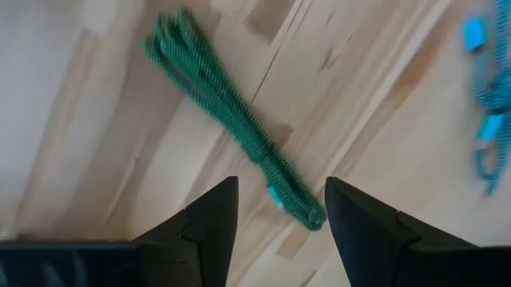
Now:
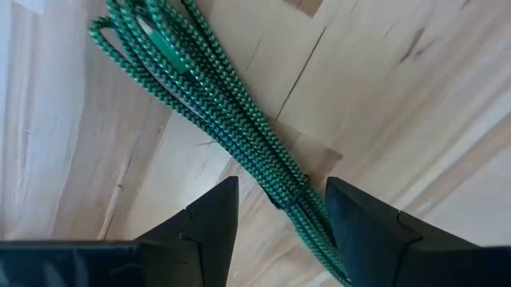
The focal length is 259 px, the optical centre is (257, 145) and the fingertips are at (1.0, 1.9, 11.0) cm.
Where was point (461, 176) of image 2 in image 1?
[365, 143]
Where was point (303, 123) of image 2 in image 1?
[269, 108]
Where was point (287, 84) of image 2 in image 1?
[257, 82]
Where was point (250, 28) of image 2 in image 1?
[236, 49]
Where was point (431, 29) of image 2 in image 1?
[335, 50]
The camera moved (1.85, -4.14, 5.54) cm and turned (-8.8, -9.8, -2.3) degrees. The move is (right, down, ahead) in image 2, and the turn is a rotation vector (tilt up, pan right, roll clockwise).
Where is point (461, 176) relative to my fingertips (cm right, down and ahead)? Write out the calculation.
Match in image 1: (365, 143)
Lens distortion: small
With the camera's turn undone = (365, 143) rotated by (8.8, 9.8, 2.3) degrees = (424, 106)
Parallax in y = 106 − 176 = -70 px
Pixels from centre = 106 − 145 = -39 px
Depth = (focal length × move down − pixels from centre × move ahead) / parallax = (259 × (-4.14) − (-39) × 5.54) / (-70) = (-1072.26 − (-216.06)) / (-70) = -856.2 / (-70) = 12.2 cm
Right of the camera ≈ 9.8 cm
Down from the camera ≈ 1.5 cm
Offset = (right, down, depth) − fingertips = (9.8, 1.5, 12.2) − (1.0, 1.9, 11.0) = (8.8, -0.4, 1.2) cm
Is that point where the fingertips would close? no
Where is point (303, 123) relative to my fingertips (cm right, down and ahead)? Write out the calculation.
Match in image 1: (269, 108)
Lens distortion: small
With the camera's turn undone = (269, 108) rotated by (8.8, 9.8, 2.3) degrees = (318, 66)
Parallax in y = 66 − 123 = -57 px
Pixels from centre = 66 − 145 = -79 px
Depth = (focal length × move down − pixels from centre × move ahead) / parallax = (259 × (-4.14) − (-79) × 5.54) / (-57) = (-1072.26 − (-437.66)) / (-57) = -634.6 / (-57) = 11.1 cm
Right of the camera = (x − centre x) × depth / focal length = (303 − 257) × 11.1 / 259 = 2.0 cm
Down from the camera = (y − centre y) × depth / focal length = (123 − 145) × 11.1 / 259 = -0.9 cm
Offset = (right, down, depth) − fingertips = (2.0, -0.9, 11.1) − (1.0, 1.9, 11.0) = (1.0, -2.8, 0.1) cm
Is that point where the fingertips would close? no
